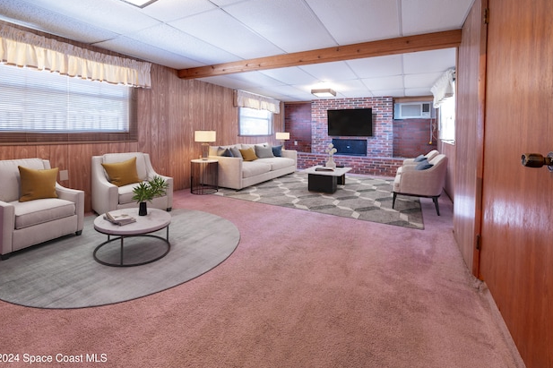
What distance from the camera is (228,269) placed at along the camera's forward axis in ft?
8.14

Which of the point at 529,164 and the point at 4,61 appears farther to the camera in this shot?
the point at 4,61

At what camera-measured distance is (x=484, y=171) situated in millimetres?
2192

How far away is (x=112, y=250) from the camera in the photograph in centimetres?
287

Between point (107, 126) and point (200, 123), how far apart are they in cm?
213

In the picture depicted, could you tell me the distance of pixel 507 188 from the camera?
65.8 inches

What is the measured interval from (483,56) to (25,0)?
398 cm

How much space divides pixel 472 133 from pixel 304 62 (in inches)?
100

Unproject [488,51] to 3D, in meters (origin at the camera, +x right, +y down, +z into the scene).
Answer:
(1.50, -0.94, 2.13)

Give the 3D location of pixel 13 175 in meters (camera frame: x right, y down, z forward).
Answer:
(-2.73, -0.08, 3.08)

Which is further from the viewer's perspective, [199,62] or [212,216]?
[199,62]

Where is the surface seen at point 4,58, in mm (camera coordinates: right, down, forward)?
(-2903, -1336, 3159)

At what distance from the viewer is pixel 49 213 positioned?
115 inches

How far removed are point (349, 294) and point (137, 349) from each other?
4.49ft

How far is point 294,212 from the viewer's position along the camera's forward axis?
4.31 m

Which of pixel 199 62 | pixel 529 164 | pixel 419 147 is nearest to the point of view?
pixel 529 164

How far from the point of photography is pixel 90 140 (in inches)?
167

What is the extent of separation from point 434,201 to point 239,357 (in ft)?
12.6

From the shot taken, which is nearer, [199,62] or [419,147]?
[199,62]

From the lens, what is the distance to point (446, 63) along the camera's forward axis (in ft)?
15.8

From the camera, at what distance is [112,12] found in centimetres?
299

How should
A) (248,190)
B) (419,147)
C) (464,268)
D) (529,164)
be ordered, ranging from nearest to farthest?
(529,164) < (464,268) < (248,190) < (419,147)

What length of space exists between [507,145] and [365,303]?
4.19ft
